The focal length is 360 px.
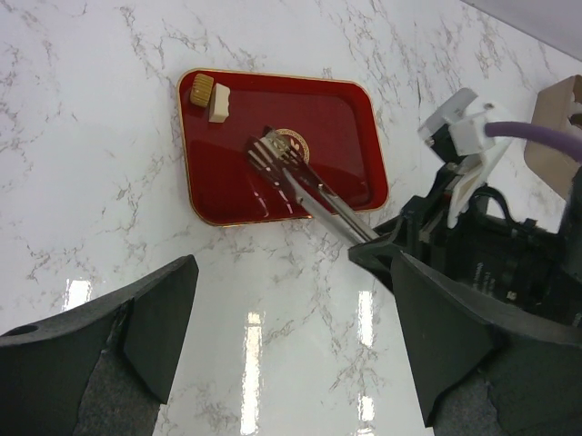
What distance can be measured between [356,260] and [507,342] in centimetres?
26.7

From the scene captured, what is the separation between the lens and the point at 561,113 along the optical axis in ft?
1.918

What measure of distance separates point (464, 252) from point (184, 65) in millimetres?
331

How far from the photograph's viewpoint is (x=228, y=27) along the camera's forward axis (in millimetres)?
412

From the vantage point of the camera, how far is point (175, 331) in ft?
0.407

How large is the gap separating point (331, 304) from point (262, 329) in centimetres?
8.5

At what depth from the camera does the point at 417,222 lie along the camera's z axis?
0.247m

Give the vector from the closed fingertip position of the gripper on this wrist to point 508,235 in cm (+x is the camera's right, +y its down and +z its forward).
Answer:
(14.0, -0.8, 8.1)

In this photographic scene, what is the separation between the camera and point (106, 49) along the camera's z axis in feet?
1.150

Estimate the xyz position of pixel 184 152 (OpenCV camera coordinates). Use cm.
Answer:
(-10.9, -6.6, 34.7)

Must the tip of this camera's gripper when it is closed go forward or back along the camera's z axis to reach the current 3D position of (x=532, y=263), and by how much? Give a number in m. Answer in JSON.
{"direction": "forward", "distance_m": 0.071}

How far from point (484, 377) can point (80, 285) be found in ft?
1.065

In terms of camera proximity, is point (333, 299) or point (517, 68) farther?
point (517, 68)

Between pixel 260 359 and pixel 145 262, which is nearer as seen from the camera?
pixel 145 262

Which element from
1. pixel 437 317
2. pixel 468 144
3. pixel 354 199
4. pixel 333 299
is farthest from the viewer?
pixel 354 199

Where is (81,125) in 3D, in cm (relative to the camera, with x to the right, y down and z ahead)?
(-20.0, -8.7, 32.9)

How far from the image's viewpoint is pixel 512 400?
0.066 m

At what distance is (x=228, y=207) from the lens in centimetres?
37.1

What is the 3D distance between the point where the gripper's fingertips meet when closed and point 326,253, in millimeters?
263

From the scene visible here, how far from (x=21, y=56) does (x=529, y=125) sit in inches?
16.06

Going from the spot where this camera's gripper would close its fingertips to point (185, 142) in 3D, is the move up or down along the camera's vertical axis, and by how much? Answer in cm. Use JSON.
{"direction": "up", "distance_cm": 9.4}

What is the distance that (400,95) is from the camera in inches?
19.88

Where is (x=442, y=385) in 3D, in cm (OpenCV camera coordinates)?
(4.1, 4.6, 9.8)

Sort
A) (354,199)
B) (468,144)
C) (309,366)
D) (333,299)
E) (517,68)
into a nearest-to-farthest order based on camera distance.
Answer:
1. (468,144)
2. (309,366)
3. (333,299)
4. (354,199)
5. (517,68)

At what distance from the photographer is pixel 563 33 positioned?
0.696 metres

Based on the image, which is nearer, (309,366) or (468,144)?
(468,144)

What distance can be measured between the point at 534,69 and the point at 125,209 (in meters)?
0.743
